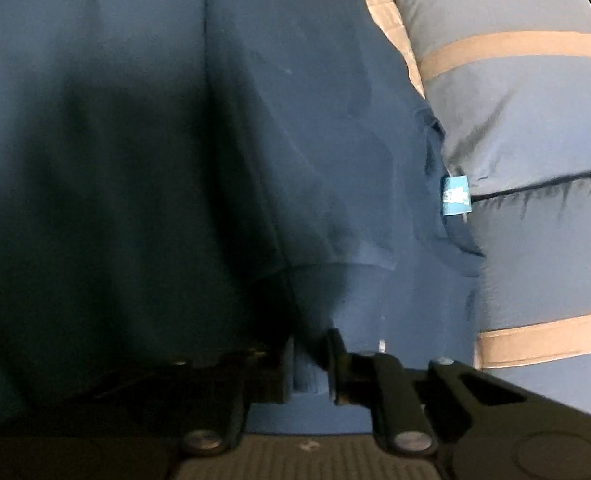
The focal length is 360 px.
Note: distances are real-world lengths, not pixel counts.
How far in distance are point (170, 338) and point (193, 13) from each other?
150 millimetres

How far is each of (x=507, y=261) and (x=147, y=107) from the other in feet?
1.197

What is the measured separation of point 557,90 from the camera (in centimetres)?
32.4

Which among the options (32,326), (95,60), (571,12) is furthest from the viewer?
(571,12)

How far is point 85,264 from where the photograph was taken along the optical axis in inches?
4.20

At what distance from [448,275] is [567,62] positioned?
33.4 centimetres

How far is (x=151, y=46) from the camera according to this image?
132mm

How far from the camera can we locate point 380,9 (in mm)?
422

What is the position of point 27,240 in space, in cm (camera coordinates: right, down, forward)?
(-8.7, -0.1, 9.3)

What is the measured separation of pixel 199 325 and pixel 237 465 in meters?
0.080

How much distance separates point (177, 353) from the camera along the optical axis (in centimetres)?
11.9

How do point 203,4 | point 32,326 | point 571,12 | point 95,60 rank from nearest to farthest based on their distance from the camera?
point 32,326, point 95,60, point 203,4, point 571,12

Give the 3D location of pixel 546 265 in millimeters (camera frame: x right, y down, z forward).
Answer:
(265, 25, 312)

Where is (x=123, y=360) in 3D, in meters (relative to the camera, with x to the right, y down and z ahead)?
(-0.060, 0.042, 0.110)

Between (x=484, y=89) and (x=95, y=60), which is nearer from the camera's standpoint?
(x=95, y=60)

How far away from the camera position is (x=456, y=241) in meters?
0.324

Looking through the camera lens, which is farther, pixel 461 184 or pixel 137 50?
pixel 461 184

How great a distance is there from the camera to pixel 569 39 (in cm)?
31.3

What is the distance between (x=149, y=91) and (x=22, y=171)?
63 mm

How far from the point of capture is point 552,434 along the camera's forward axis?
0.047 metres

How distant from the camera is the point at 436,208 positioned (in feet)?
1.018

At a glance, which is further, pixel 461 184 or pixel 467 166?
pixel 467 166

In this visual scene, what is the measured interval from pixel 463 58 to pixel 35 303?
487 mm
